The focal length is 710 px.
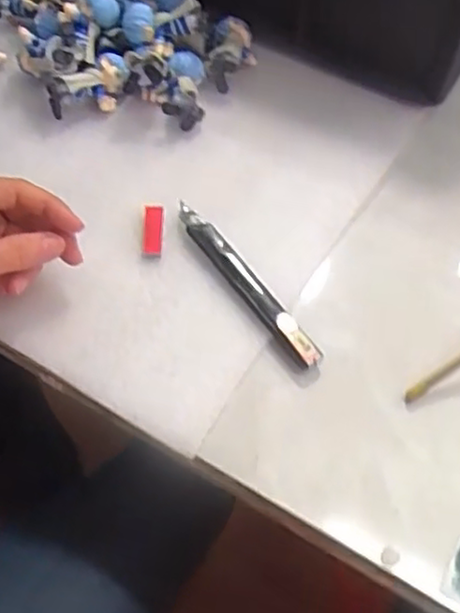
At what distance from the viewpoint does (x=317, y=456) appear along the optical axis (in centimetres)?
39.6

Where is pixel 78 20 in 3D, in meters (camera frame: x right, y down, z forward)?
(-0.112, -0.213, 0.524)

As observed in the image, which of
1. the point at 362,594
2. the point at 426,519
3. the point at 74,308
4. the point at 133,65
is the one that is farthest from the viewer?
the point at 362,594

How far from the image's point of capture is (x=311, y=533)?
381mm

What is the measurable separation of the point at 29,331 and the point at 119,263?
2.77 inches

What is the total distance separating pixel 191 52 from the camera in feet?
1.712

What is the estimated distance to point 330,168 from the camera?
1.660 ft

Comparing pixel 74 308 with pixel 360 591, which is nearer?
pixel 74 308

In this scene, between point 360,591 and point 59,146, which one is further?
point 360,591

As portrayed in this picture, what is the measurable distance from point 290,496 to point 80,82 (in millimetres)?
323

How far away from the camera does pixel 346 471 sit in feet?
1.293

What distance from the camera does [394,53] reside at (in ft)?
1.680

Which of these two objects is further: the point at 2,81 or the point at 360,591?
the point at 360,591

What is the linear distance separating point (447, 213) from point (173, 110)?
206 millimetres

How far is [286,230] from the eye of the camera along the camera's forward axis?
475mm

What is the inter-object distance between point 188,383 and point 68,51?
256 millimetres

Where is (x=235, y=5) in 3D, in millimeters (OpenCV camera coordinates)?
(4, -238, 553)

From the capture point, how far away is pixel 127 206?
1.546 feet

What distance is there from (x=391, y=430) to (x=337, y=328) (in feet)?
0.227

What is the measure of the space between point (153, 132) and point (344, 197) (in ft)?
0.479

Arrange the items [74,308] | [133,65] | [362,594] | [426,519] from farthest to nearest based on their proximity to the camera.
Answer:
[362,594] → [133,65] → [74,308] → [426,519]

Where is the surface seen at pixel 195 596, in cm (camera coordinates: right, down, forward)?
(-5.3, 45.1, 111.6)

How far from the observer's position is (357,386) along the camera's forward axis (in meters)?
0.417
